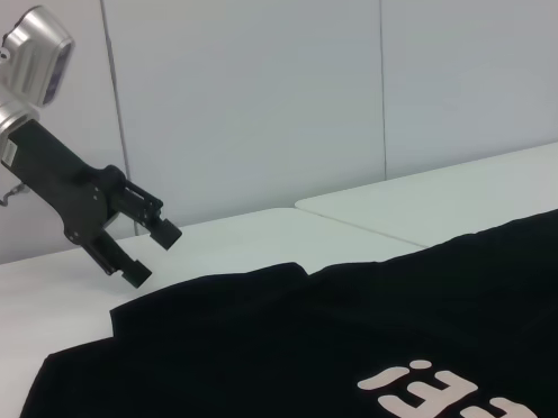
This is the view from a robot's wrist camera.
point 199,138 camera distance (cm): 85.7
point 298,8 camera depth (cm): 88.3
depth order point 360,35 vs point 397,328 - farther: point 360,35
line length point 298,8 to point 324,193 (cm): 25.4
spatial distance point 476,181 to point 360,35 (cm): 26.0
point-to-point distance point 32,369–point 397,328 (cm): 26.1
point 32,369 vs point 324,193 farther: point 324,193
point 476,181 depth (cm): 95.1
